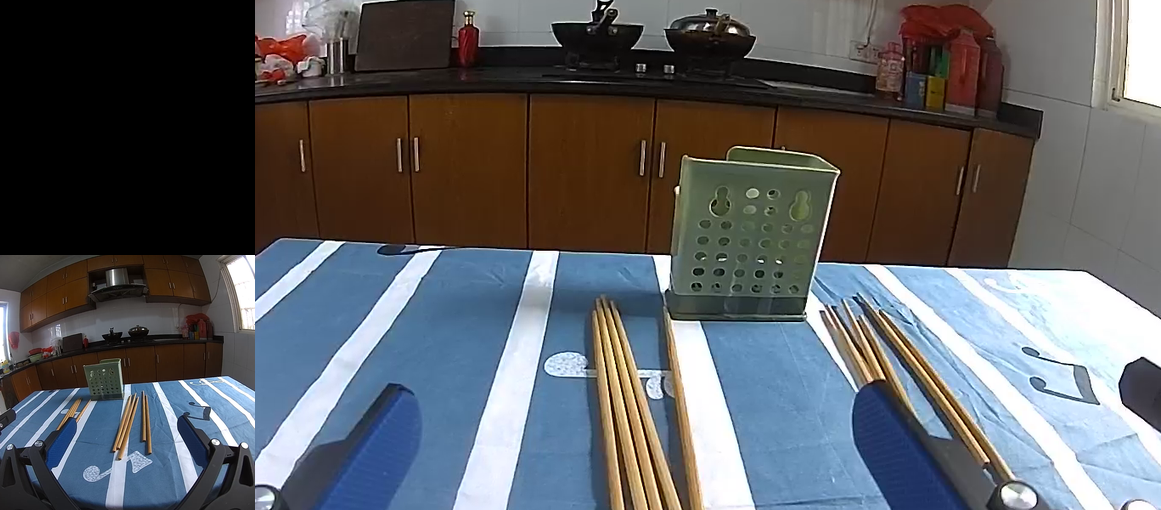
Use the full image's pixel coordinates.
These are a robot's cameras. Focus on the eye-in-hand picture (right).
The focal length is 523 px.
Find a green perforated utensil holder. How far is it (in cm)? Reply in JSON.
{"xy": [748, 239], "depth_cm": 42.8}
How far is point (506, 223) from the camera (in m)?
1.597
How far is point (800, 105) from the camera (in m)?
1.528
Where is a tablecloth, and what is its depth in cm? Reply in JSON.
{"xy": [387, 370], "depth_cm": 33.7}
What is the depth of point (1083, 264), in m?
1.376
